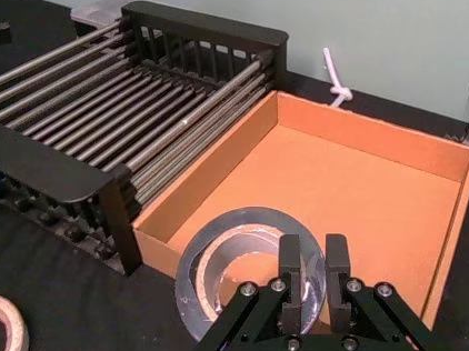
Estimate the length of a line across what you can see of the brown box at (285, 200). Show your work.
Physical size ≈ 20.1 cm
Edges: (185, 173), (455, 247)
Size in the image = √((455 - 185)² + (247 - 173)²) = 280 px
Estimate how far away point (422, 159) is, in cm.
39.7
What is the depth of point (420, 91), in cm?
48.5
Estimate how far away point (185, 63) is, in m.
0.504
